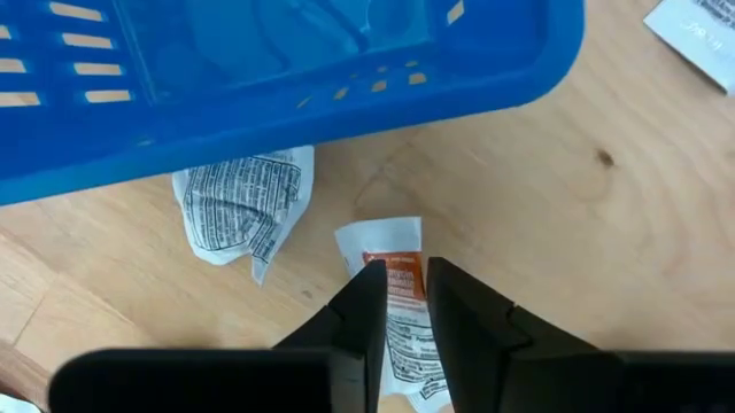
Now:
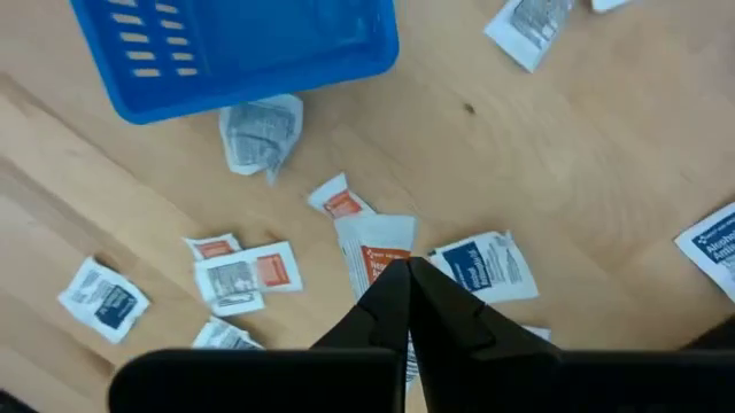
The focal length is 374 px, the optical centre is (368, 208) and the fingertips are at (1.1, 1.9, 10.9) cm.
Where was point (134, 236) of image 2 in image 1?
[48, 347]
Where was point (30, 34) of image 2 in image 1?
out of view
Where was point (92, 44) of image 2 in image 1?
out of view
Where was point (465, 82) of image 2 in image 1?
[602, 112]
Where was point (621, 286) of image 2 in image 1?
out of view
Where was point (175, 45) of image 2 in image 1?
[81, 48]
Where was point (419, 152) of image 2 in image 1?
[512, 228]
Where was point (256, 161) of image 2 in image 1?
[235, 243]
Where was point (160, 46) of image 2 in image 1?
[43, 50]
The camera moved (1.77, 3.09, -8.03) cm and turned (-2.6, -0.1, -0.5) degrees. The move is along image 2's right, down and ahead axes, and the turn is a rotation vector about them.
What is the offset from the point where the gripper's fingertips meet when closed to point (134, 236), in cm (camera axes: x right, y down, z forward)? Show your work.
Match in image 1: (48, 347)
Lens distortion: small
With the camera's turn undone = (48, 347) rotated by (2.6, 0.1, 0.5) degrees = (53, 325)
Parallax in y = 325 - 236 = 89 px
Pixels from centre = 325 - 208 = 117 px
Depth = (focal length · move down - pixels from centre · move ahead) / parallax = (374 · 3.09 - 117 · (-8.03)) / 89 = (1155.66 - (-939.51)) / 89 = 2095.17 / 89 = 23.5 cm
Right of the camera = (x - centre x) · depth / focal length = (134 - 368) · 23.5 / 374 = -14.7 cm
Down from the camera = (y - centre y) · depth / focal length = (236 - 208) · 23.5 / 374 = 1.8 cm
Offset = (right, down, depth) - fingertips = (-14.7, 1.8, 23.5) - (1.1, 1.9, 10.9) = (-15.8, -0.1, 12.6) cm
Would closing now pinch that exact spot? no
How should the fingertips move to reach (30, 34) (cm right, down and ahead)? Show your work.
Match in image 1: out of view, so can't triangulate
Depth ≈ 19.5 cm
Right of the camera ≈ -17.8 cm
Down from the camera ≈ -9.2 cm
Offset = (right, down, depth) - fingertips = (-17.8, -9.2, 19.5) - (1.1, 1.9, 10.9) = (-18.9, -11.1, 8.6) cm
Would closing now pinch that exact spot? no
